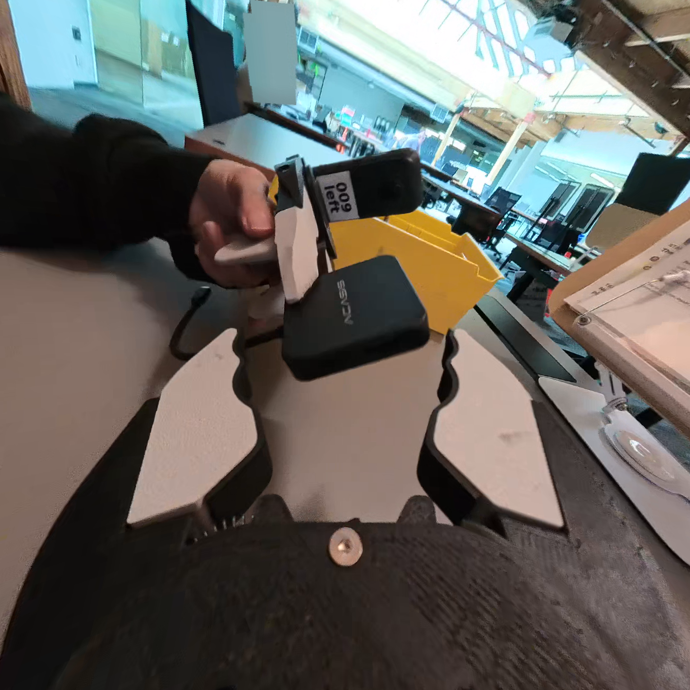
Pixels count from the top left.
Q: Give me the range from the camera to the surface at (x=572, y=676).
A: 3.8 centimeters
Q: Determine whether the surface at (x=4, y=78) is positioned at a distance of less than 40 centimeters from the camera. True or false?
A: false
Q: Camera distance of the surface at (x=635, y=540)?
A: 5.5 centimeters
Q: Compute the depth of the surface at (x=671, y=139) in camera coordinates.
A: 497.0 centimeters
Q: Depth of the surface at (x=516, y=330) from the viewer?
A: 52.8 centimeters
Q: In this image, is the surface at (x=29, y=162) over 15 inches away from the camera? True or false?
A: false
